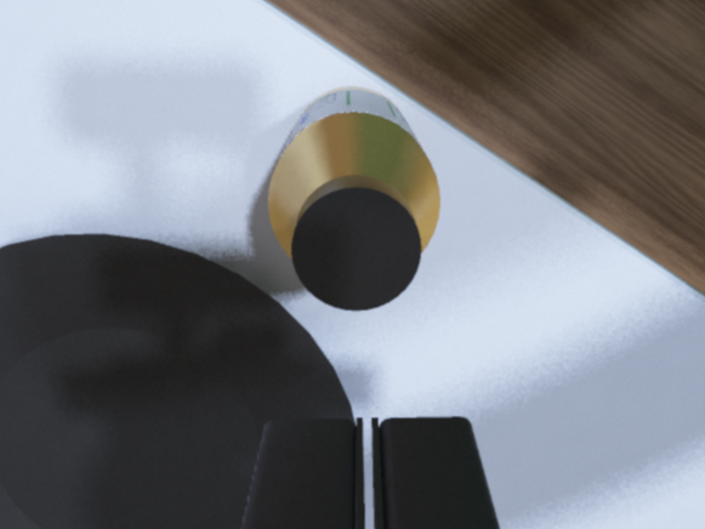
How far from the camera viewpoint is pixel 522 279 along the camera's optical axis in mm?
310

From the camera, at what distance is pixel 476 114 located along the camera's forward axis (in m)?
0.983

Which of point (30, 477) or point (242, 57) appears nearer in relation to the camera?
point (242, 57)

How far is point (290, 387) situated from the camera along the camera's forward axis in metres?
0.313

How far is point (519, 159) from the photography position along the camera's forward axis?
1.005m

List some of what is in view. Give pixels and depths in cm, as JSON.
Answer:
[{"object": "plate", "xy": [120, 396], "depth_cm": 32.3}, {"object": "bottle", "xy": [353, 209], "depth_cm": 15.7}]

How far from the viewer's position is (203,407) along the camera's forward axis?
325 millimetres

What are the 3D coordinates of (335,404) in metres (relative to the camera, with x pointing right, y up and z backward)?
(-0.008, -0.063, -0.312)

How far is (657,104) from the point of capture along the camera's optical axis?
0.981 metres

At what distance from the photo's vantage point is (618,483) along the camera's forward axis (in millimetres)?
346

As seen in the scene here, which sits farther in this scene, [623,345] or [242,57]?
[623,345]

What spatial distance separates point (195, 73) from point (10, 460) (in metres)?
0.205

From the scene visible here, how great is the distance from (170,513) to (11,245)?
0.499 feet

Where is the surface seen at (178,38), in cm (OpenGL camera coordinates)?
(-6.8, 8.9, -27.5)

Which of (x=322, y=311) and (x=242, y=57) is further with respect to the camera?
(x=322, y=311)

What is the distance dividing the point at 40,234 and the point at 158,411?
0.096 metres

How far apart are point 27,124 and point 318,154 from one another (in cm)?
16.4

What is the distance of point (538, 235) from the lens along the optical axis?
0.995 feet
